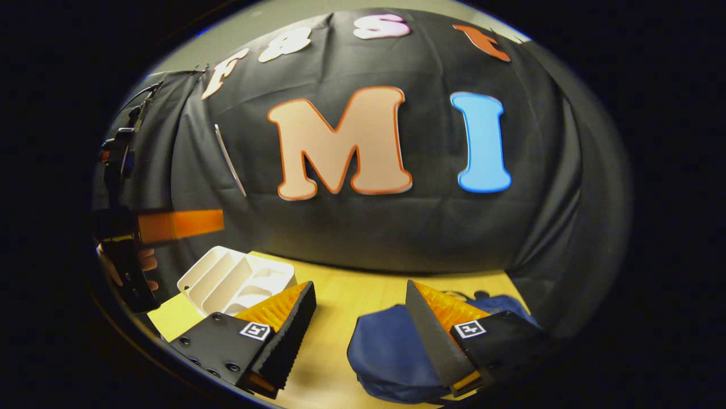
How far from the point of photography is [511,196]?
0.413 m

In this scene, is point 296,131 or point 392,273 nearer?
point 296,131

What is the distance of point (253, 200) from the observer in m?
0.595

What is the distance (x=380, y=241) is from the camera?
57.8cm

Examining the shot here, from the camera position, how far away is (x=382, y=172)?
0.476 meters

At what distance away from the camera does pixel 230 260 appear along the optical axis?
47.7 cm

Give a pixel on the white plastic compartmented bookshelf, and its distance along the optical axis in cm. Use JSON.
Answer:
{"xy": [239, 279], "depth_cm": 42.6}

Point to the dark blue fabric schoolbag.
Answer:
[385, 352]

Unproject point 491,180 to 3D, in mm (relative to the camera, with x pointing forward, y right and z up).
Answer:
(417, 362, 92)

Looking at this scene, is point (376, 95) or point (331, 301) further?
point (331, 301)

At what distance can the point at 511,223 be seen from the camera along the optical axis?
434mm

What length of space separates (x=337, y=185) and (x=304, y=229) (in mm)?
226

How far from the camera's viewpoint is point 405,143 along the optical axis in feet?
1.462

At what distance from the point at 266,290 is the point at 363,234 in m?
0.350

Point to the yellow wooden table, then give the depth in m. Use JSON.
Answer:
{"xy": [340, 295], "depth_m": 0.571}

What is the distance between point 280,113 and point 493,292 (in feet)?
3.229

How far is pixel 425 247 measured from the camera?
54.9 centimetres

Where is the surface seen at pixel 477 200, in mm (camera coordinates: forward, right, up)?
(439, 321, 30)

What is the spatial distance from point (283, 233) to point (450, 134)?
67.2cm
